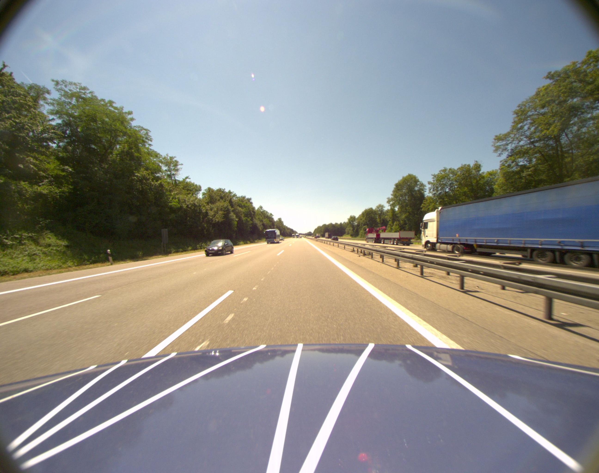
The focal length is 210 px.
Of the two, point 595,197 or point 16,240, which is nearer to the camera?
point 595,197

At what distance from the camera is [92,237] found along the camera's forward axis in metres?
17.5

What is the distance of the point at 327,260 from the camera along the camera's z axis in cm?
1357

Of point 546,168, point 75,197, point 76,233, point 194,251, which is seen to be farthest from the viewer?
point 546,168

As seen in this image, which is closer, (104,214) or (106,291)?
(106,291)

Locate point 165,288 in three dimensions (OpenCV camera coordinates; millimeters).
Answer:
(-4639, 1707, 7211)

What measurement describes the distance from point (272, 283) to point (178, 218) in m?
28.7

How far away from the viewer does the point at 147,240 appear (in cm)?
2431

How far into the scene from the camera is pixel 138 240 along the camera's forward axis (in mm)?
22551

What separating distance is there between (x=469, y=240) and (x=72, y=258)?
27880 mm

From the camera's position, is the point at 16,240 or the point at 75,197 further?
the point at 75,197

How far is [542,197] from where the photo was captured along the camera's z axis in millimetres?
10780

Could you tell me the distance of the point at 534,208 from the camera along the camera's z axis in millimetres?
11114

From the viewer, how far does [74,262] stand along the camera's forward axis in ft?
45.7

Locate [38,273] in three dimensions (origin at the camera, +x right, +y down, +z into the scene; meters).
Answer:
(-14.68, 1.96, 11.78)

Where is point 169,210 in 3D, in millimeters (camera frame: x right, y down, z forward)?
(-16507, -3586, 26399)

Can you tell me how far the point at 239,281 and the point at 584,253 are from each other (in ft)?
48.1

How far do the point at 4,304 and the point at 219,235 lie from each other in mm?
40423

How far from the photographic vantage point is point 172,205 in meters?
26.8

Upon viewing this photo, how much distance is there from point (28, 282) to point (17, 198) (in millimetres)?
13112

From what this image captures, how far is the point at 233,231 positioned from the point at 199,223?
20.3 metres

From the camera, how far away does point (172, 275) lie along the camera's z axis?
32.5 feet

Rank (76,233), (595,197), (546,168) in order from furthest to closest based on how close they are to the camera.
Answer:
(546,168) → (76,233) → (595,197)
